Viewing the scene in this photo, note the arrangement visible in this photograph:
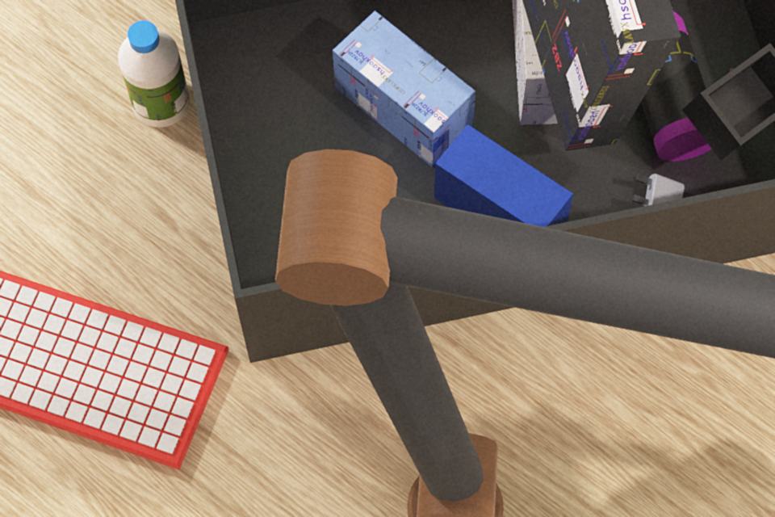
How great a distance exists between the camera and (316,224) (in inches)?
40.93

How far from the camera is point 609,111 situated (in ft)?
5.371

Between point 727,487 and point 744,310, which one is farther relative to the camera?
point 727,487

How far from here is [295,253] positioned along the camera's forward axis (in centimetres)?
103.9

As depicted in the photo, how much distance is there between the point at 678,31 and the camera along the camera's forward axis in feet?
5.006

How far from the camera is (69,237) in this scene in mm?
1783

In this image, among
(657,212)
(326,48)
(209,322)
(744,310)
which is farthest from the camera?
(326,48)

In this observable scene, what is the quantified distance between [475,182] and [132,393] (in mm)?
390

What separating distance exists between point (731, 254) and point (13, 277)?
715mm

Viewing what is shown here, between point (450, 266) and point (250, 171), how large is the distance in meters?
0.771

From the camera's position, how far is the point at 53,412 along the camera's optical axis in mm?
1691

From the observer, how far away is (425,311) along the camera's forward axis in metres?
1.703

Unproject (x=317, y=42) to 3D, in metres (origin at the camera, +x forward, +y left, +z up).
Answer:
(1.866, 0.074, 0.230)

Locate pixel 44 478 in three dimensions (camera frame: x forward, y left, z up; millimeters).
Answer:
(1683, 329, -211)

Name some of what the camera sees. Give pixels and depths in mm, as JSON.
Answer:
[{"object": "box", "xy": [403, 87], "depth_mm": 1754}, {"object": "block", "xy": [497, 183], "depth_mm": 1709}]

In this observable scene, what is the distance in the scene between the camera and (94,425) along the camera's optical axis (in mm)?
1686

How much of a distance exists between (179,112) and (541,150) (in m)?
0.377

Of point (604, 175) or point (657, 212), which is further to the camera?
point (604, 175)
